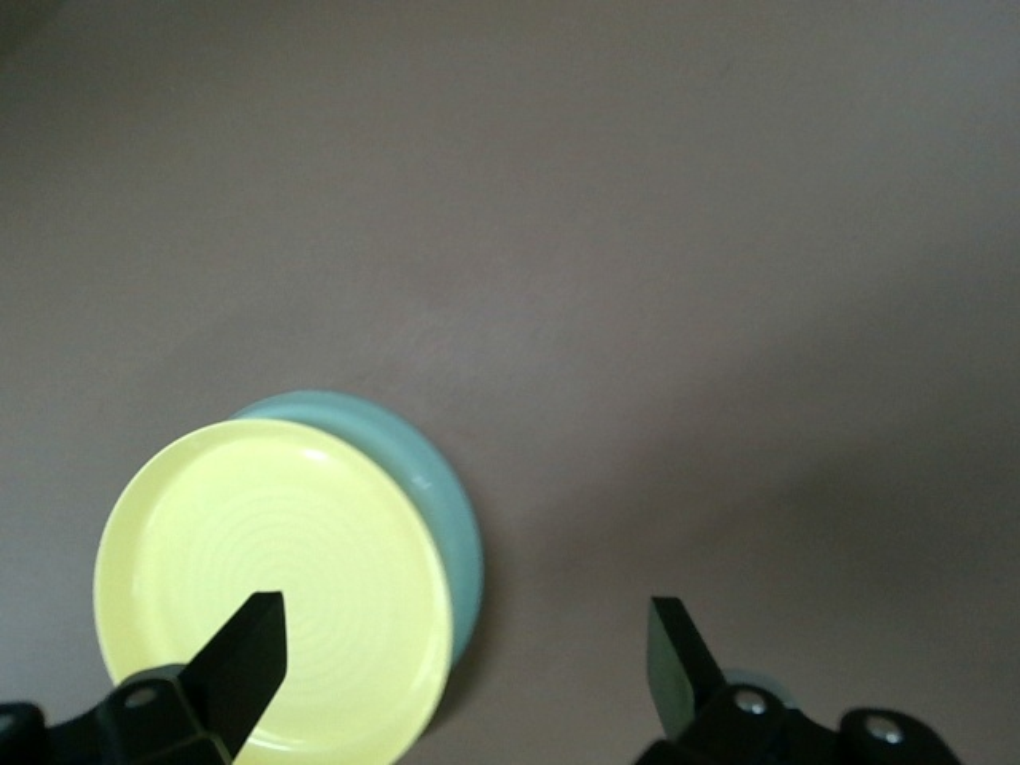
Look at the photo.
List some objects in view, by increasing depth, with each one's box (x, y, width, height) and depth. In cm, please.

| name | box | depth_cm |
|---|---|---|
| blue plate | [231, 390, 252, 271] | 29.8 |
| yellow plate | [94, 421, 359, 344] | 30.5 |

